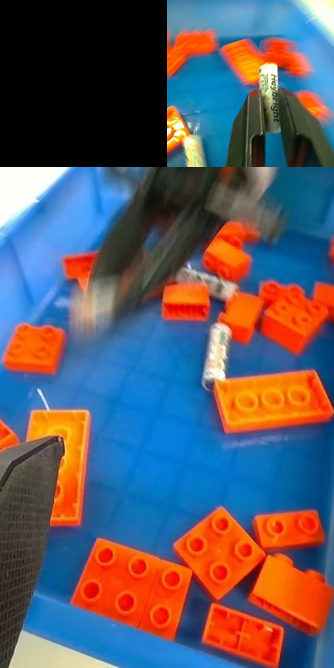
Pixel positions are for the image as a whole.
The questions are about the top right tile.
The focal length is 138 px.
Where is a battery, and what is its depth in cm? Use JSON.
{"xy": [269, 96], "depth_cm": 8.9}
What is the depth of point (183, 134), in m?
0.115
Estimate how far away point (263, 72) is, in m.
0.097
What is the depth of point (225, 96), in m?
0.146
